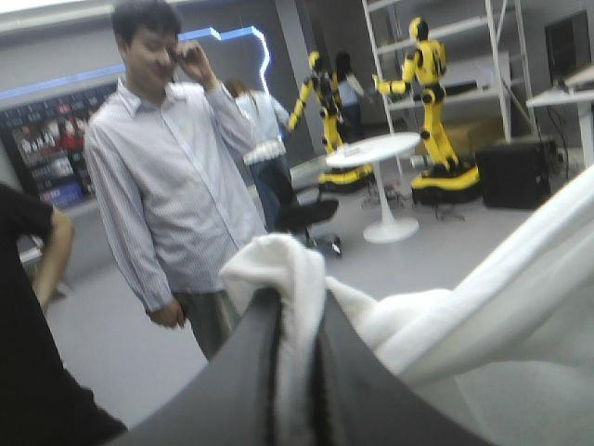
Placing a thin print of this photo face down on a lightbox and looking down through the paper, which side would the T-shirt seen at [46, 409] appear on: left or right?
Right.
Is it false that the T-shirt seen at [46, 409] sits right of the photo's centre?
Yes.
